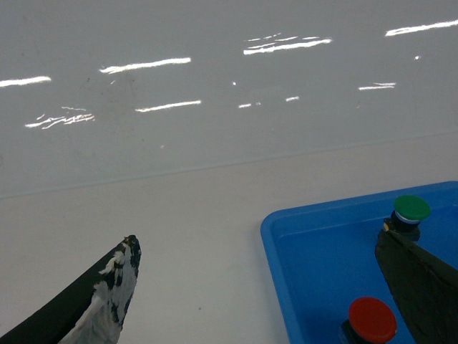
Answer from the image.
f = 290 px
gripper move to the red cap (L/R, U/D, F/B)	Right 10.5 centimeters, down 15.0 centimeters and forward 7.0 centimeters
